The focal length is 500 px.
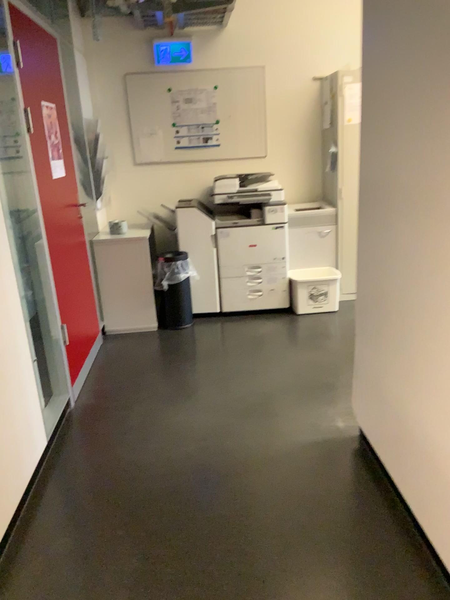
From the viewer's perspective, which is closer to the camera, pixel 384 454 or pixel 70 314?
pixel 384 454

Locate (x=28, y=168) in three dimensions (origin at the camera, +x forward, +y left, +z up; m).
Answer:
(2.46, 0.97, 0.61)

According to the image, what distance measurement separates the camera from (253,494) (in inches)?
81.4

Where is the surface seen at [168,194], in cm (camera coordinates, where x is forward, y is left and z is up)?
(460, 51, 91)

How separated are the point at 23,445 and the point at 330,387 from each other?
5.57ft

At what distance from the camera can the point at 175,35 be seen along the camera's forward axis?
425 centimetres

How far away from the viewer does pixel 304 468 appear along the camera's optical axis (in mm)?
2207

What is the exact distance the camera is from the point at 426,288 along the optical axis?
158 centimetres

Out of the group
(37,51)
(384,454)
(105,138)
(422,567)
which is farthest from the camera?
(105,138)

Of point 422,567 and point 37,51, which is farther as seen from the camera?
point 37,51

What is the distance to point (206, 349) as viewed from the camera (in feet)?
11.8

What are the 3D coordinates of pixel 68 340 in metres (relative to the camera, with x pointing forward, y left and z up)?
(2.89, 0.90, -0.27)

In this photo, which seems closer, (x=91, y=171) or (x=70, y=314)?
(x=70, y=314)

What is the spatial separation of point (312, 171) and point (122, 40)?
2003 millimetres

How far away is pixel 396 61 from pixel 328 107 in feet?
9.76

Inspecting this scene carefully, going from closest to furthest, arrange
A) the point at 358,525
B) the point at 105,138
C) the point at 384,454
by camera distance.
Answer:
the point at 358,525
the point at 384,454
the point at 105,138

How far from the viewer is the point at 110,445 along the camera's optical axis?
97.4 inches

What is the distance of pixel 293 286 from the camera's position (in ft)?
13.6

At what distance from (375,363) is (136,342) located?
217cm

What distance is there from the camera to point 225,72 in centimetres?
434

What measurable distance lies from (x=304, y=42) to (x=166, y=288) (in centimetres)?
246

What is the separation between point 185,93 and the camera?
436 cm

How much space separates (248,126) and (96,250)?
1.79 metres
